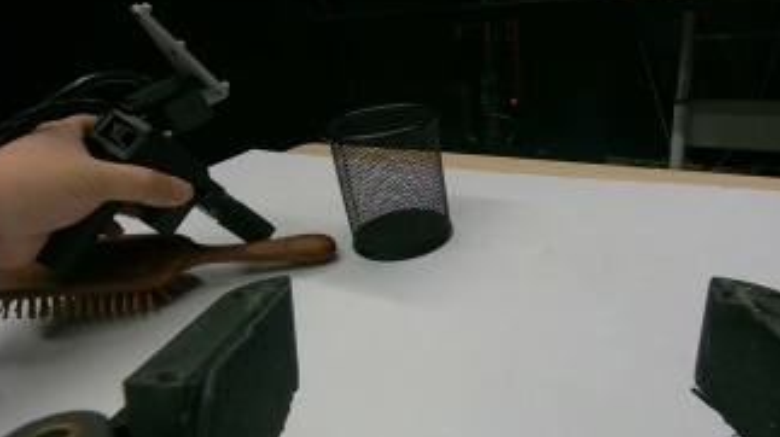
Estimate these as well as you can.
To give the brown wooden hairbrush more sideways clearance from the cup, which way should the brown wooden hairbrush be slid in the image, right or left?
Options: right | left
left
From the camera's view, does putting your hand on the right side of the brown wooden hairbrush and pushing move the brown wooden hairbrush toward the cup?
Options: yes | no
no
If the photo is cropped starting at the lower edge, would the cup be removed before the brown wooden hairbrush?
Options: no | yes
no
